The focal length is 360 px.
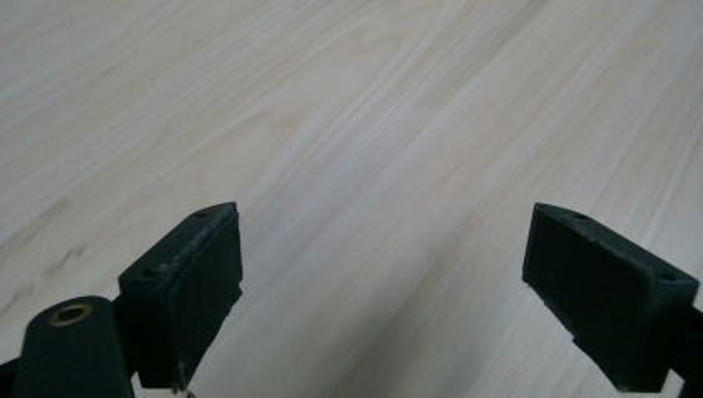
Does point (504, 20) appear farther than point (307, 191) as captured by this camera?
Yes

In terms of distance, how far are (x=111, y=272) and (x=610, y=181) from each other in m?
0.227

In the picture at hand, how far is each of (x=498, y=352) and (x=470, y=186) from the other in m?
0.071

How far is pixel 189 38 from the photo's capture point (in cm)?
21.1

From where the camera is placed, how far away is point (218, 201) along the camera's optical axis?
0.166m

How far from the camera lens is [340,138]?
0.179 meters

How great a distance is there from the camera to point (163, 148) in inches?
7.02

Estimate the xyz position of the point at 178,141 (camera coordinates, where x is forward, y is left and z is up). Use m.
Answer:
(0.180, 0.087, 0.029)

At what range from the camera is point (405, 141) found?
0.580 feet

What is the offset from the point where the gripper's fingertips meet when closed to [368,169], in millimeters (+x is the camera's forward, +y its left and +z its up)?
(57, 1, 21)

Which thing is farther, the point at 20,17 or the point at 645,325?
the point at 20,17

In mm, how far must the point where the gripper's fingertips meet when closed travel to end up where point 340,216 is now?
50

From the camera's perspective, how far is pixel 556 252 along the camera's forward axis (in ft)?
0.280

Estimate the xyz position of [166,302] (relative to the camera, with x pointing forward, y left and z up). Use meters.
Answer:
(0.064, 0.033, -0.018)

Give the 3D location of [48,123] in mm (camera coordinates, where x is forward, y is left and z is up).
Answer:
(186, 158, 40)

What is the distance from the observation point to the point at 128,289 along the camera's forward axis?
0.063m

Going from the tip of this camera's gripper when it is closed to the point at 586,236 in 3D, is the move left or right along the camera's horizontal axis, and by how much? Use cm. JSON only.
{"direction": "right", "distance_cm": 4.1}

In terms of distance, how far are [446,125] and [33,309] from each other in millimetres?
199

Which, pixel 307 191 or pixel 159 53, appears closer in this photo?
pixel 307 191

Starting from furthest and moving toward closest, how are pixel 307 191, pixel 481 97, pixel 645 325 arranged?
1. pixel 481 97
2. pixel 307 191
3. pixel 645 325

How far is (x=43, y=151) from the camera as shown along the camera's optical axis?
0.179 meters

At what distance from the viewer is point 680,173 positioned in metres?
0.167

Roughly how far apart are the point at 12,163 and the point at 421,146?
20.2cm

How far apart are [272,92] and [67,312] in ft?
0.495

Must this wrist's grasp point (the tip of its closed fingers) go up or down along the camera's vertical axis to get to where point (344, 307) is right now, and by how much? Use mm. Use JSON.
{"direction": "down", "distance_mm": 36}

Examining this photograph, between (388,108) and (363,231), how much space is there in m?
0.068

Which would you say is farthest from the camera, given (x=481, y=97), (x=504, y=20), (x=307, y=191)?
(x=504, y=20)
